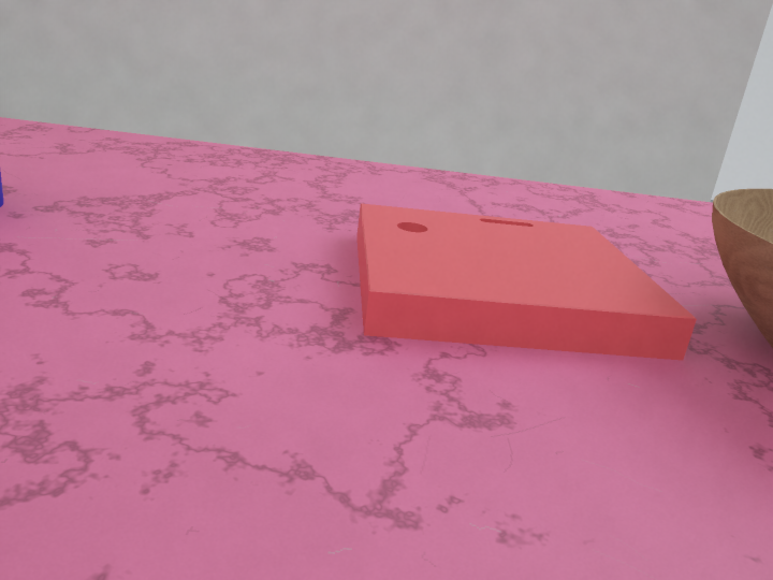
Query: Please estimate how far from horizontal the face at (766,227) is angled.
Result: roughly 59 deg
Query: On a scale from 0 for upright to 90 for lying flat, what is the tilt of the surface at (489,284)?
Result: roughly 90 deg
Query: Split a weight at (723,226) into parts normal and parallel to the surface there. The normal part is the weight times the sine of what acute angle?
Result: roughly 12 deg
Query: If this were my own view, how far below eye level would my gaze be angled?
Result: roughly 23 deg
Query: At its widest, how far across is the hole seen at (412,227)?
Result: roughly 0.014 meters
